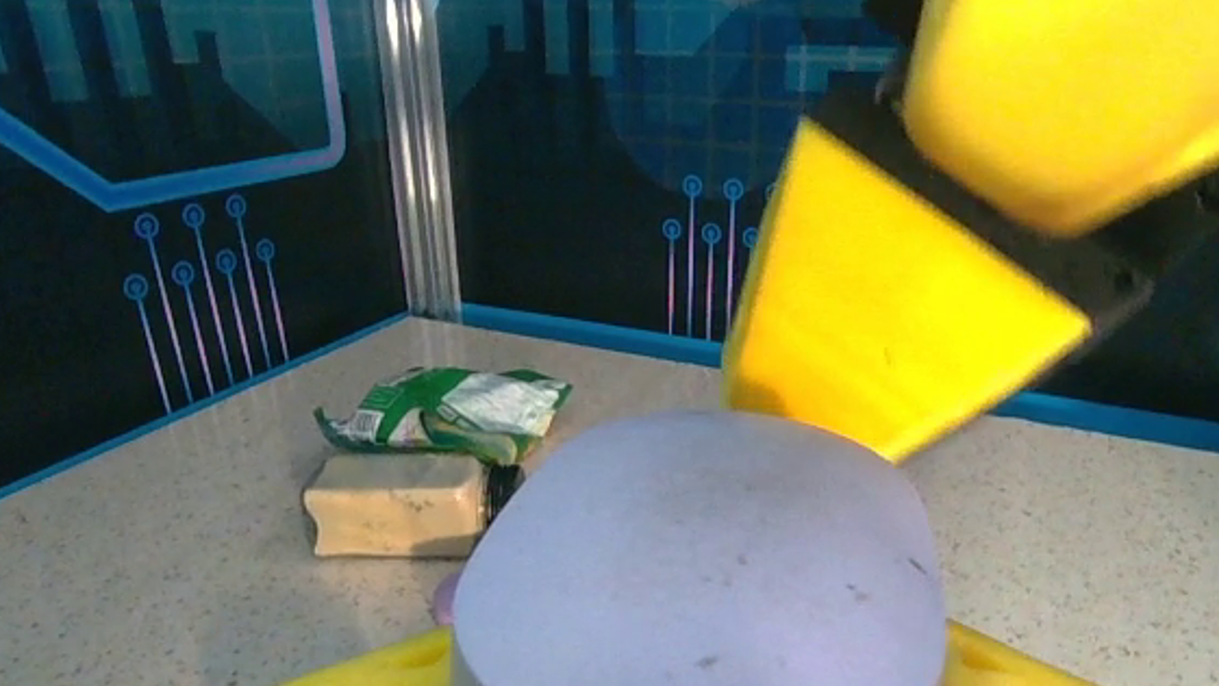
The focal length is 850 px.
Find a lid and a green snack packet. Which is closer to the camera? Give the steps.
Lid: pixel (700, 613), depth ≈ 5.8 cm
Green snack packet: pixel (494, 417), depth ≈ 53.7 cm
Compare the depths: 5.8 < 53.7
Closer to the camera: lid
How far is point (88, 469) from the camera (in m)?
0.518
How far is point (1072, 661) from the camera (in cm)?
36.8
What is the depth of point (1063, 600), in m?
0.407
